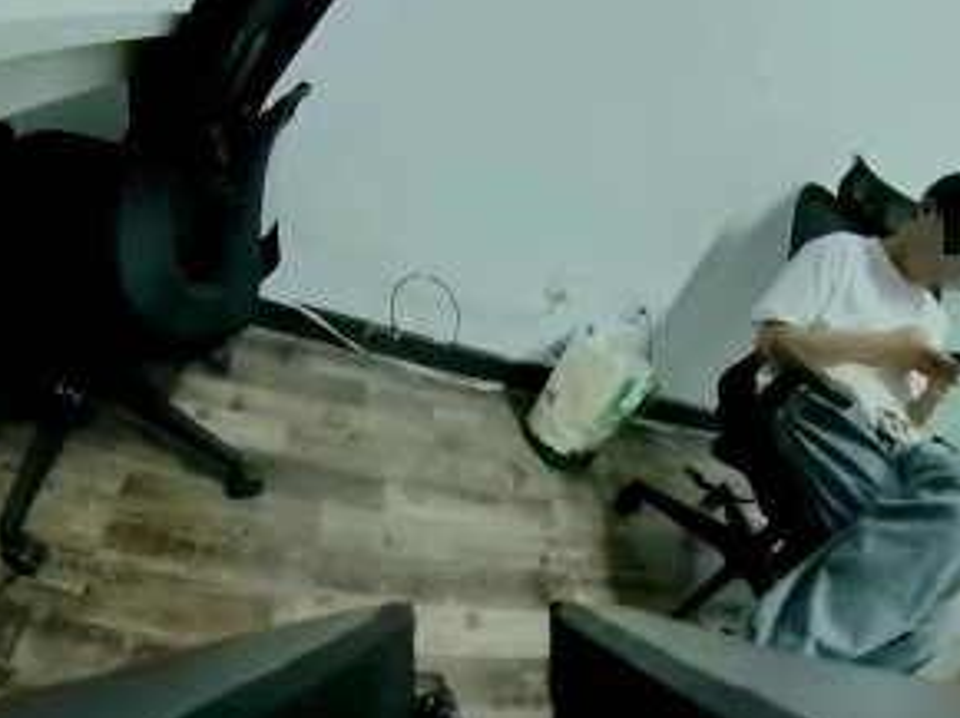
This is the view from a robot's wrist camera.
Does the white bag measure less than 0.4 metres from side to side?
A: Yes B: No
A
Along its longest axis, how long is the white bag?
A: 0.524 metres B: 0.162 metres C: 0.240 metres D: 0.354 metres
D
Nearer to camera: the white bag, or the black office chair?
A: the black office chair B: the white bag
A
